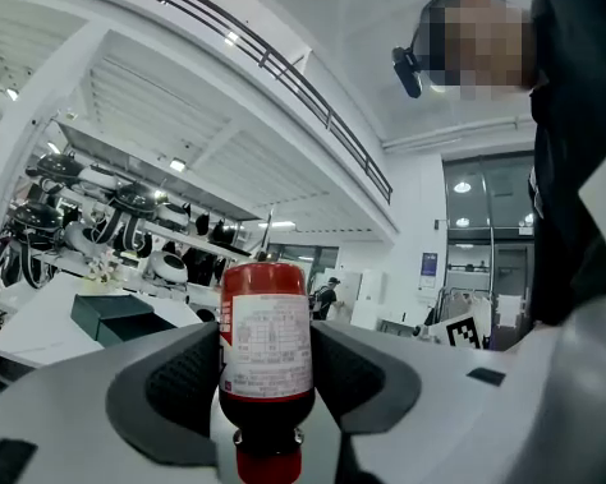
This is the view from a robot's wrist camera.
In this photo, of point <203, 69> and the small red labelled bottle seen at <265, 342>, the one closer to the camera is the small red labelled bottle seen at <265, 342>.
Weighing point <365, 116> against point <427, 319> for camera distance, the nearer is point <427, 319>.
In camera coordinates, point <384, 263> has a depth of 4.1 m.
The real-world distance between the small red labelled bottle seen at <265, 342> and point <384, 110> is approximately 5.1 m.
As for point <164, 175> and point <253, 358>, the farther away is point <164, 175>.
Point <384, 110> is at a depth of 3.8 m.
